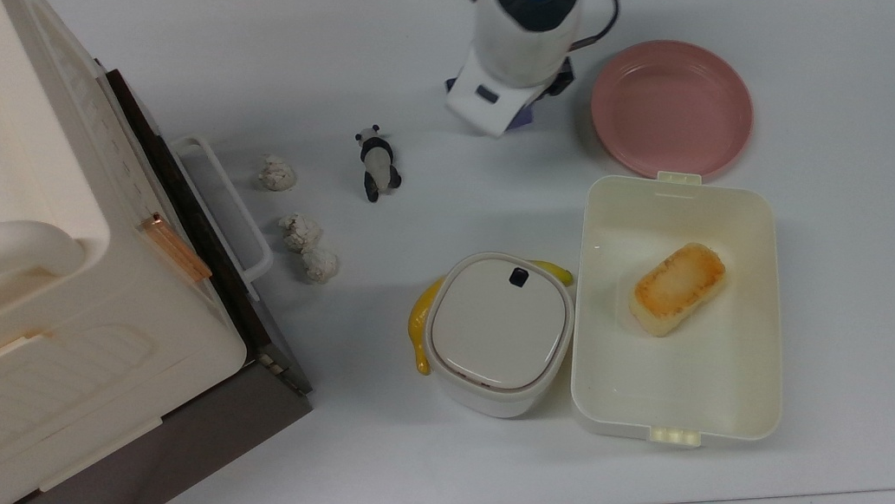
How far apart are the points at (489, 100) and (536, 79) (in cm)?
5.0
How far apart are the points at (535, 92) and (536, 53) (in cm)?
9.9
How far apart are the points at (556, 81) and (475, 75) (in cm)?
15.9
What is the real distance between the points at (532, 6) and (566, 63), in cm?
26.2
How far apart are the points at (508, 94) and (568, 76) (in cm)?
14.6
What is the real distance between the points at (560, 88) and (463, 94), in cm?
18.1
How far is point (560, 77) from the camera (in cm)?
85.0
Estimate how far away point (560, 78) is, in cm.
84.7
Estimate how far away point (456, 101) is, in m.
0.720
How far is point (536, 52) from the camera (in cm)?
62.3
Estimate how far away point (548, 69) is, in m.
0.695
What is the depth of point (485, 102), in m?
0.718
